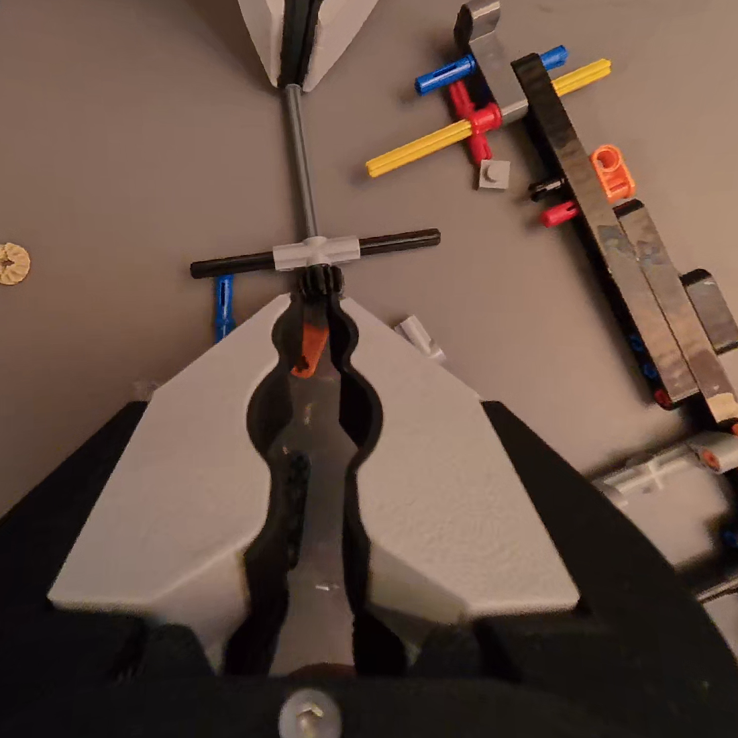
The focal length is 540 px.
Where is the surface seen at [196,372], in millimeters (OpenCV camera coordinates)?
(-33, 0, 99)

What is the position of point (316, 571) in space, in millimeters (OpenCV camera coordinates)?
(-16, 57, 155)

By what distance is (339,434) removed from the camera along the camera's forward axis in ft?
0.512

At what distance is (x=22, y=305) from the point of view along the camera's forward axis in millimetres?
155

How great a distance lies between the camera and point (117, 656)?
5.7 centimetres

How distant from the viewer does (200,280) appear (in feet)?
0.514

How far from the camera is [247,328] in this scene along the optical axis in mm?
112

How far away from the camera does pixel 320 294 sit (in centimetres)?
15.1

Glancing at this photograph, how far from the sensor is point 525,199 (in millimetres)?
159

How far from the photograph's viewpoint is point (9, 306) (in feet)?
0.509

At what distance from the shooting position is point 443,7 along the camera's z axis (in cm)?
15.9
